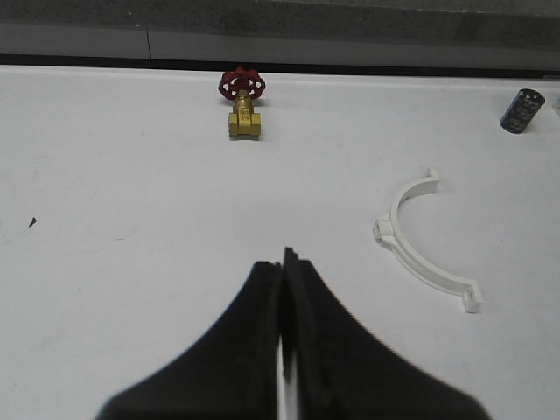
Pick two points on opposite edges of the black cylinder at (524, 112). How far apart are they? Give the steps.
Real size ≈ 2.7 cm
Edges: (511, 104), (532, 117)
Apparent size = √((532 - 511)² + (117 - 104)²) = 25 px
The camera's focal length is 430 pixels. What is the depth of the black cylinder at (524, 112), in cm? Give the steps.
Distance = focal length × real size / apparent size = 430 × 2.7 / 25 = 46.4 cm
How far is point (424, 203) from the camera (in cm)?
43.3
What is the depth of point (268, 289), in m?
0.100
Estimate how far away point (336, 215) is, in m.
0.411
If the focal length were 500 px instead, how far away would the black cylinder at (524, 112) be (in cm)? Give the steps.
Distance = focal length × real size / apparent size = 500 × 2.7 / 25 = 54.0 cm
